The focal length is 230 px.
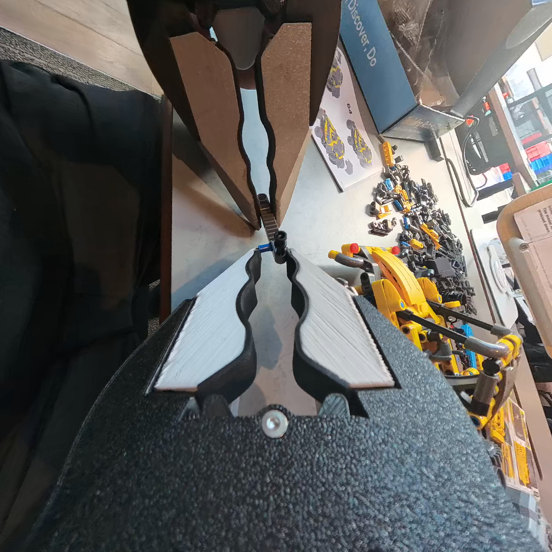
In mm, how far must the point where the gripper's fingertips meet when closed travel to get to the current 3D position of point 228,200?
51

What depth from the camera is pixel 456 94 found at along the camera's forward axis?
1.194 ft

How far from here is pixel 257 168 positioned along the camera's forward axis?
0.606 ft

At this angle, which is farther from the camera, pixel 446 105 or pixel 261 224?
pixel 446 105

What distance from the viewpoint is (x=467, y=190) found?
0.591 meters

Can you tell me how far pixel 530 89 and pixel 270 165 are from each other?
205.62 inches

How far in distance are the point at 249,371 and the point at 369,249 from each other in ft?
0.529

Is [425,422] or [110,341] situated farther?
[110,341]

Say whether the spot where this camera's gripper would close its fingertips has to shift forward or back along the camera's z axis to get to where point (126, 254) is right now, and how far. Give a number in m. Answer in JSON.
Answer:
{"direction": "forward", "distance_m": 0.059}

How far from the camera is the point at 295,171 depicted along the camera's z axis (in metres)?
0.141

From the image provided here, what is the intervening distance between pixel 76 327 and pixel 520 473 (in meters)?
0.597

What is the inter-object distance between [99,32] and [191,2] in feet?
3.917

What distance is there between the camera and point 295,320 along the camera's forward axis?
0.170m

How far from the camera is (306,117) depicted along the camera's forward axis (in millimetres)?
124

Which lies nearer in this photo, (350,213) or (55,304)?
(55,304)

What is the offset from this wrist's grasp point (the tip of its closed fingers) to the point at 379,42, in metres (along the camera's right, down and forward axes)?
(0.138, -0.295, 0.153)

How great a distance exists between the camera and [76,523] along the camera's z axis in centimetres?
3.8

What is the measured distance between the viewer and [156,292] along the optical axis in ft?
1.468

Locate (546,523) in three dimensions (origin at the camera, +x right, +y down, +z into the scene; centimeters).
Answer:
(30.4, 27.8, 26.0)

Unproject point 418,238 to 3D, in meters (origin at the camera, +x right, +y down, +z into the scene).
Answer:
(0.196, -0.051, 0.317)

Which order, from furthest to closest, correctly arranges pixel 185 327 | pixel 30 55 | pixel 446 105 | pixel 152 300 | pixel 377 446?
pixel 30 55
pixel 152 300
pixel 446 105
pixel 185 327
pixel 377 446

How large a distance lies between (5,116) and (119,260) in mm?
107

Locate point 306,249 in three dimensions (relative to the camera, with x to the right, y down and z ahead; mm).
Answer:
(25, -22, 195)

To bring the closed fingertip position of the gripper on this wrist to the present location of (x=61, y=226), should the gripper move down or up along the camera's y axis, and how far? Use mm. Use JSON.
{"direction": "up", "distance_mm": 22}

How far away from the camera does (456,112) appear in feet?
1.283

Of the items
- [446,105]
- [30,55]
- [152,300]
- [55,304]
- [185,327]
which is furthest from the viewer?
[30,55]

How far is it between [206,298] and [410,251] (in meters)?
0.289
